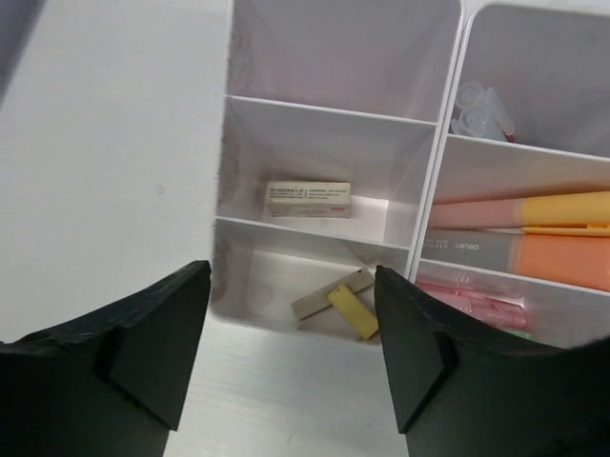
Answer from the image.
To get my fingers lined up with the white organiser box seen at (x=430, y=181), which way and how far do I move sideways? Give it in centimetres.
It's 5.9 centimetres right.
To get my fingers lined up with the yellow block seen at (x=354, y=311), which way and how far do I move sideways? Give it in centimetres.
It's 3.7 centimetres right.
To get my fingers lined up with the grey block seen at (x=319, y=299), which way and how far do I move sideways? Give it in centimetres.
It's 1.5 centimetres right.
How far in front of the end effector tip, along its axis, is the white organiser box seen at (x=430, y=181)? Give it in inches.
1.4 inches forward.
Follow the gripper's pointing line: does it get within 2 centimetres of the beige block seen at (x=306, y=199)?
no
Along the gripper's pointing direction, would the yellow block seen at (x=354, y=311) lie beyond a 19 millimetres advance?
yes
